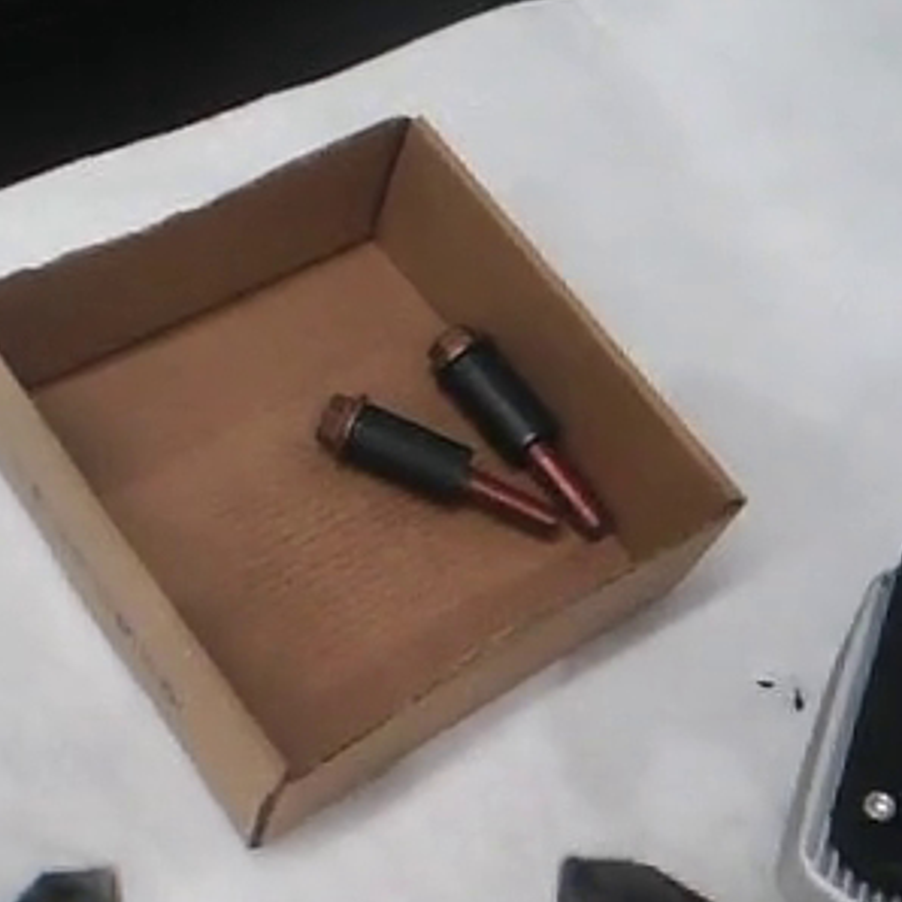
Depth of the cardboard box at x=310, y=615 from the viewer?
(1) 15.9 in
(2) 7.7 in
(1)

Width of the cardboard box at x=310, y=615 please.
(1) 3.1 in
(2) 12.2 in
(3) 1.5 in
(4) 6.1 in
(4)

